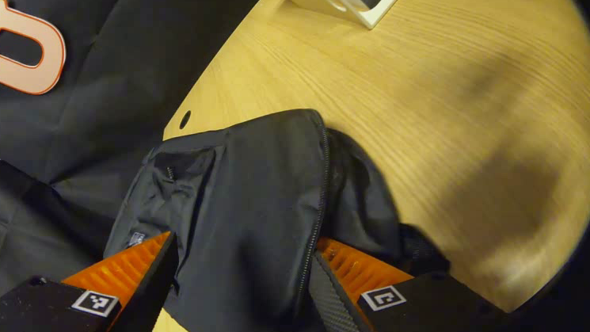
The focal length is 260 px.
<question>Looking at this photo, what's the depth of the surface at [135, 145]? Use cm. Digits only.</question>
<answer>76</answer>
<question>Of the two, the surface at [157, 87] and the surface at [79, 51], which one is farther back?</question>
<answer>surface at [157, 87]</answer>
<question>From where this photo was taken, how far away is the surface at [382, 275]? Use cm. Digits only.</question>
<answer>10</answer>
